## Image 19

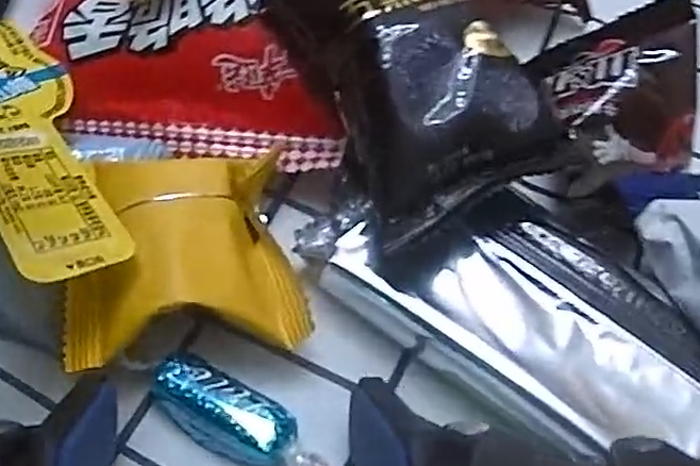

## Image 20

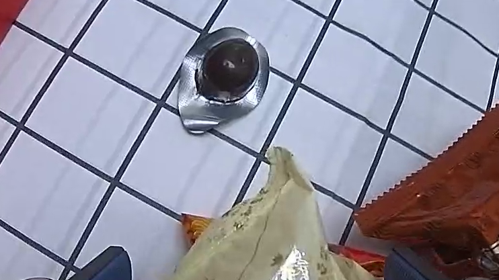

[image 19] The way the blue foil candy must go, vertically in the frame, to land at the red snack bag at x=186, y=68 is up.
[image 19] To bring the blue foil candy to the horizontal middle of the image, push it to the right.
